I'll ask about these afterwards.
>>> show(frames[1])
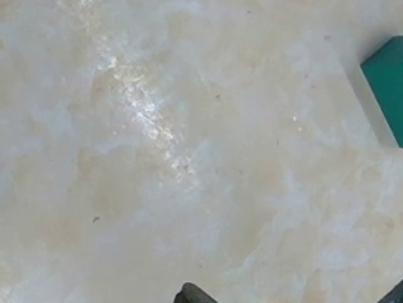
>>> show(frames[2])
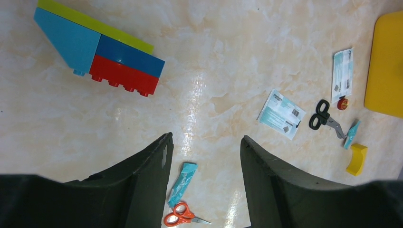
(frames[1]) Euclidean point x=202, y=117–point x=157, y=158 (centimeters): 2.8
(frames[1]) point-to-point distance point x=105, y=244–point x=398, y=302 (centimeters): 17.6
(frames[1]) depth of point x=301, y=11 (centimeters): 31.0
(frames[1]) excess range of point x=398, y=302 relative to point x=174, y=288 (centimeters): 7.4
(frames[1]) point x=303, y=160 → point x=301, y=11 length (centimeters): 6.8
